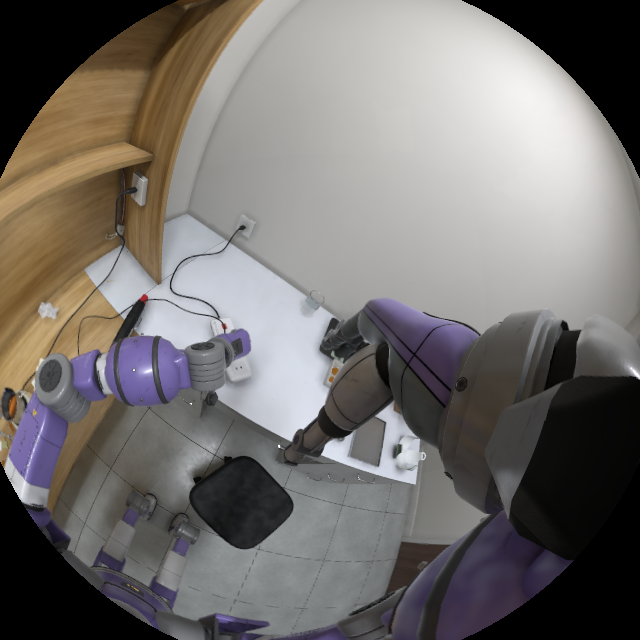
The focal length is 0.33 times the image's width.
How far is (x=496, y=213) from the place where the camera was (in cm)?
50.7

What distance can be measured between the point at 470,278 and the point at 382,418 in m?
0.689

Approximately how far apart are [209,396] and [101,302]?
0.546 meters

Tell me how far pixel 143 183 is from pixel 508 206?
1172mm

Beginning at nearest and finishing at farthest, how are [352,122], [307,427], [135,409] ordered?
[307,427]
[352,122]
[135,409]

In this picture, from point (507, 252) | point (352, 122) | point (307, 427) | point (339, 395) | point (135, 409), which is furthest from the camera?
point (135, 409)

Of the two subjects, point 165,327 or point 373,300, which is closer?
point 373,300

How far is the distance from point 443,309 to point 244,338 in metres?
0.813

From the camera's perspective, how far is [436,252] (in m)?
0.691

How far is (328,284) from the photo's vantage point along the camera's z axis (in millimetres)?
929

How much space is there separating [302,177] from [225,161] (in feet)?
1.233

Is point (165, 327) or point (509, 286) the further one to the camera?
point (509, 286)

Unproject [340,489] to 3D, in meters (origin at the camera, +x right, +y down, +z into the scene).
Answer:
(0.149, 1.228, 1.178)

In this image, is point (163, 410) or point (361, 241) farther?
point (163, 410)

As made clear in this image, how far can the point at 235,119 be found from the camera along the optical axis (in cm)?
53.1

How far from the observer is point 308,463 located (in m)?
0.804

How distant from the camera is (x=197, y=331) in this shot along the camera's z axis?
1.952ft

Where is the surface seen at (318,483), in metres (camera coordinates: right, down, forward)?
(-0.010, 1.121, 1.143)

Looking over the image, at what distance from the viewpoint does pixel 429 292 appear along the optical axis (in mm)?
802

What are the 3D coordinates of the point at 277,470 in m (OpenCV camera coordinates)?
(-0.269, 0.953, 1.080)

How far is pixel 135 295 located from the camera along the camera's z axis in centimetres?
51.4

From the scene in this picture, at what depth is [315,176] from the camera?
2.125 feet

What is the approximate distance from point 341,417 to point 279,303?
795mm
